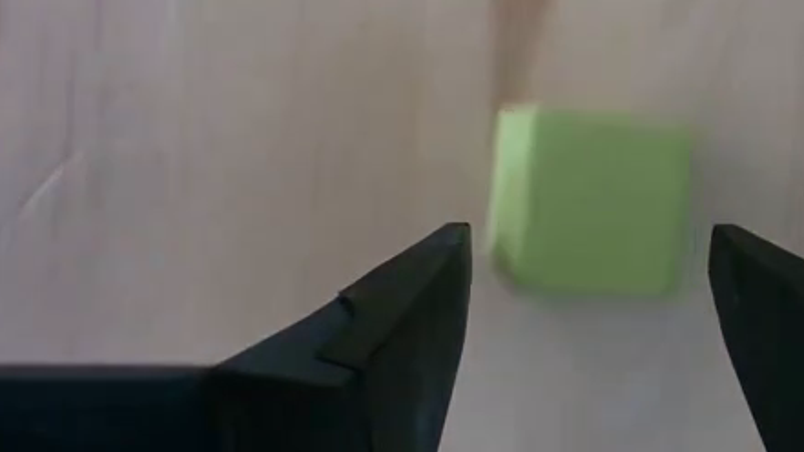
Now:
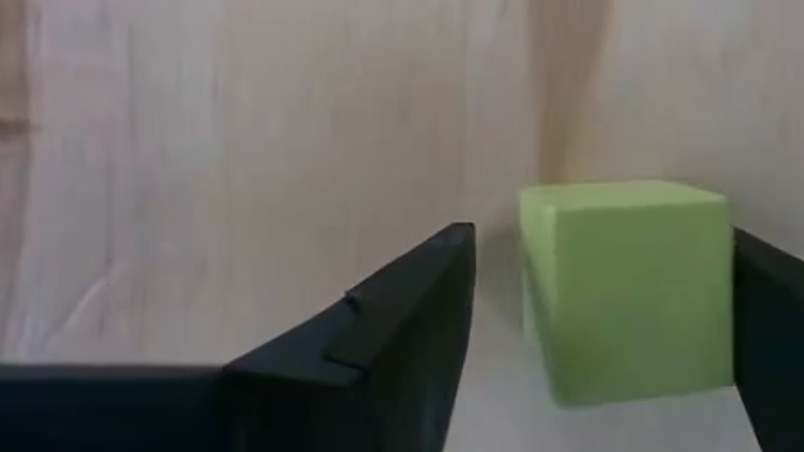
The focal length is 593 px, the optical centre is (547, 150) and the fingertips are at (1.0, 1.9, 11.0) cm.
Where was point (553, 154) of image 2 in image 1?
[508, 73]
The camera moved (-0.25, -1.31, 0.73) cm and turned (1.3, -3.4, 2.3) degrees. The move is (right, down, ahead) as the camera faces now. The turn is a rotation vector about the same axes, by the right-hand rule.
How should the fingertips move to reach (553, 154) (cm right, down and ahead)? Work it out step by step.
Same point in image 1: (508, 73)
Lens distortion: small
Without the rotation = (508, 73) rotated by (-1.3, 3.4, -2.3) degrees = (541, 88)
Parallax in y = 88 - 154 = -66 px
Pixels from centre = 88 - 150 = -62 px
Depth = (focal length * move down - pixels from centre * move ahead) / parallax = (593 * (-1.31) - (-62) * 0.73) / (-66) = (-776.83 - (-45.26)) / (-66) = -731.57 / (-66) = 11.1 cm
Right of the camera = (x - centre x) * depth / focal length = (553 - 547) * 11.1 / 593 = 0.1 cm
Down from the camera = (y - centre y) * depth / focal length = (154 - 150) * 11.1 / 593 = 0.1 cm
Offset = (right, down, depth) - fingertips = (0.1, 0.1, 11.1) - (1.0, 1.9, 11.0) = (-0.9, -1.8, 0.1) cm
Between the fingers? maybe
